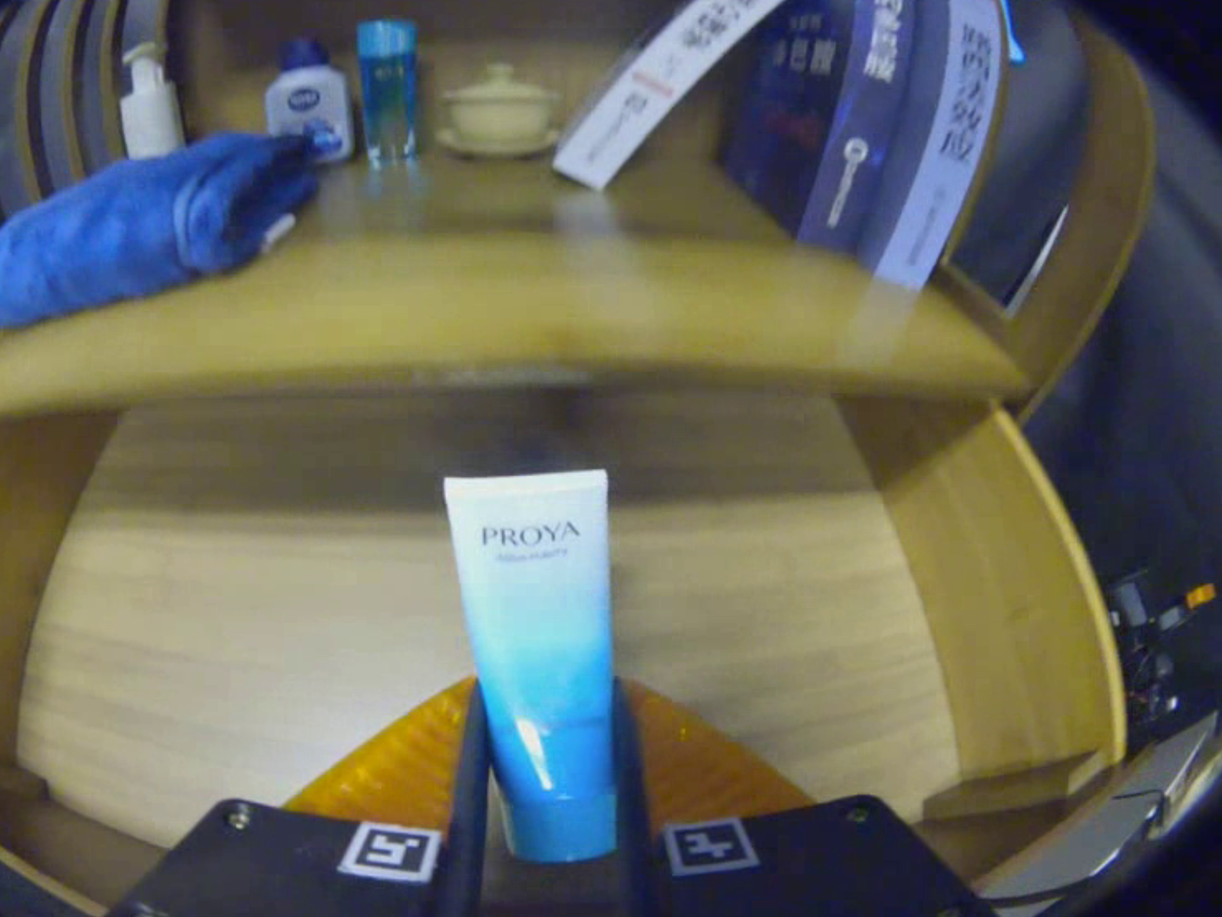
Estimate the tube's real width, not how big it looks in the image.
approximately 3.4 centimeters
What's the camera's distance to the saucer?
approximately 28.0 centimeters
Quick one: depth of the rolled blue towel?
approximately 13.9 centimeters
